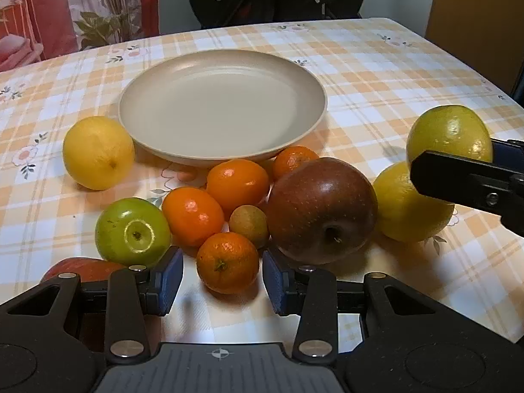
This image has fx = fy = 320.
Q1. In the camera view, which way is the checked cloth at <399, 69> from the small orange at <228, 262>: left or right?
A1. right

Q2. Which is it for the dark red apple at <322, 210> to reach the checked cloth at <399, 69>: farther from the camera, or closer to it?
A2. farther

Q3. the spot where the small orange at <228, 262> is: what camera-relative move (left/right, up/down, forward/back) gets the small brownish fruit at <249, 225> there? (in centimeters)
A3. left: 1 centimeter / down: 2 centimeters / back: 2 centimeters

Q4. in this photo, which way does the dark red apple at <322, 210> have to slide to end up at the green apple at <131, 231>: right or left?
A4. left

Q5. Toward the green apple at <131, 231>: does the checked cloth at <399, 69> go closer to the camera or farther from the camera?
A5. closer

